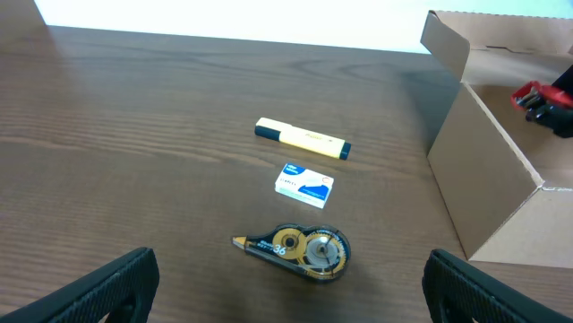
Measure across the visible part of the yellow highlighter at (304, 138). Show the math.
Physical span: about 11.6 cm
Edges: (255, 124), (348, 151)
Span in pixels = sqrt((348 - 255)^2 + (151 - 124)^2) = 97 px
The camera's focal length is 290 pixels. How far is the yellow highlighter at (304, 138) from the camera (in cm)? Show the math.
Distance = focal length * physical span / span in pixels = 290 * 11.6 / 97 = 34.7 cm
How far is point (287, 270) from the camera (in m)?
0.238
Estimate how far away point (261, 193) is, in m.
0.297
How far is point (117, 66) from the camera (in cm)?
48.0
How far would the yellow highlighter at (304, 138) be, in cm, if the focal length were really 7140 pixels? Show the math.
Distance = focal length * physical span / span in pixels = 7140 * 11.6 / 97 = 853.9 cm
